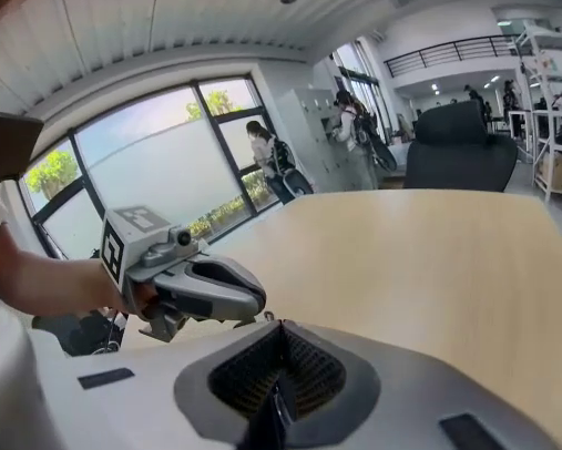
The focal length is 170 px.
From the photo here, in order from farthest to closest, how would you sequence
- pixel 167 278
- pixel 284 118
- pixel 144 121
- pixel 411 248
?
1. pixel 284 118
2. pixel 144 121
3. pixel 411 248
4. pixel 167 278

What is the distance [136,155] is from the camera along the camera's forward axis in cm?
160.5

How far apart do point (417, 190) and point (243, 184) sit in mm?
2212

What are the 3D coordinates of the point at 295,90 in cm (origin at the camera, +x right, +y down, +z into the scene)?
(18.3, -178.9, 192.4)

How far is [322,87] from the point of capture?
2.747m

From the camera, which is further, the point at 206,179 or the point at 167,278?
the point at 206,179

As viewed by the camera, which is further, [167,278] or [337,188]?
[337,188]

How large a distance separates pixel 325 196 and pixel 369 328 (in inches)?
25.17

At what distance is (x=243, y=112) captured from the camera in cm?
227.4

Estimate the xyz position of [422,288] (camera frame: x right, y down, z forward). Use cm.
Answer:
(21.6, 9.3, 19.8)

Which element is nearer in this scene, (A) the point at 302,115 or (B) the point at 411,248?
(B) the point at 411,248

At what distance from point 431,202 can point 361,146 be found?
1.856m

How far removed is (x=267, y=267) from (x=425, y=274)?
345mm

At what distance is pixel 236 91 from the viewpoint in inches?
87.43

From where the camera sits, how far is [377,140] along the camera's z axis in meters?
1.828

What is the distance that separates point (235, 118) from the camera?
222.9cm

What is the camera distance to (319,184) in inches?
96.84

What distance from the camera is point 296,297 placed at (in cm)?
29.6

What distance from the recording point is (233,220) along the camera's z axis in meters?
2.416

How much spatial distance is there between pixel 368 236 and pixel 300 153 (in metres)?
2.318

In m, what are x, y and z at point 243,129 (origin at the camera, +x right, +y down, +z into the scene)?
(-0.559, -1.437, 2.327)

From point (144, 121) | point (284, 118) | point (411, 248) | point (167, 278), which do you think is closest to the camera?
point (167, 278)

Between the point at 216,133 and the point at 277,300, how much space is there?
2.432 m
